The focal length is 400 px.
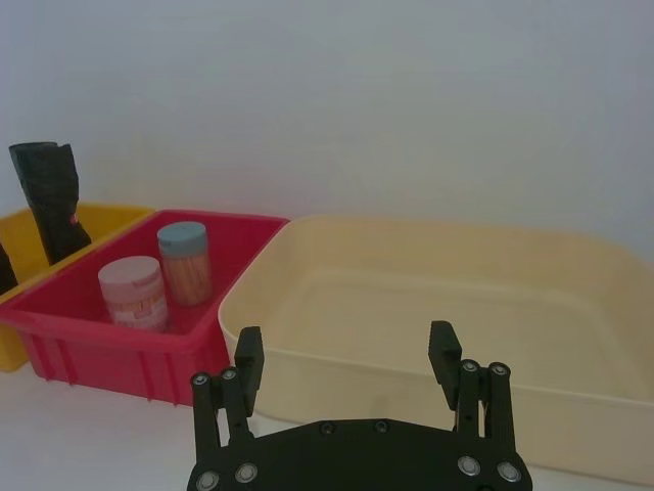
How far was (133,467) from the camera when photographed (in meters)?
0.277

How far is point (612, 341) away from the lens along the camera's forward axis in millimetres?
357

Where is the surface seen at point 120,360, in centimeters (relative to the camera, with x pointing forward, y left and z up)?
(31.7, 16.6, -9.1)

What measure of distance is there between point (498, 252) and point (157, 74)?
18.60 inches

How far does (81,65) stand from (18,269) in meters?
0.276

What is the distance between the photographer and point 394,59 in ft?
1.412

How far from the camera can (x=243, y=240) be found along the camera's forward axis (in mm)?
509

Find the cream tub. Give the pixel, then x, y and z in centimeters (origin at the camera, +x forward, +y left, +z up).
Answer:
[345,344], at (37.9, -1.6, -9.3)

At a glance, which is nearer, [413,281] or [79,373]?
[79,373]

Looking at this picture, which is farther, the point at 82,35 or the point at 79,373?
the point at 82,35

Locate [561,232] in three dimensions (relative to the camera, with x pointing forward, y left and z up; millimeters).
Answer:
(416, -243, 13)

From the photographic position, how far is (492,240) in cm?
43.7

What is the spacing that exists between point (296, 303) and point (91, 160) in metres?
0.405

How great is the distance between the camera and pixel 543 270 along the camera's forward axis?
429mm

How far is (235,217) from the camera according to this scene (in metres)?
0.504

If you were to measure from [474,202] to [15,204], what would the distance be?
2.249 feet

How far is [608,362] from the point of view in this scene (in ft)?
1.109

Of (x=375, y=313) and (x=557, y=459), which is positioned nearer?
(x=557, y=459)
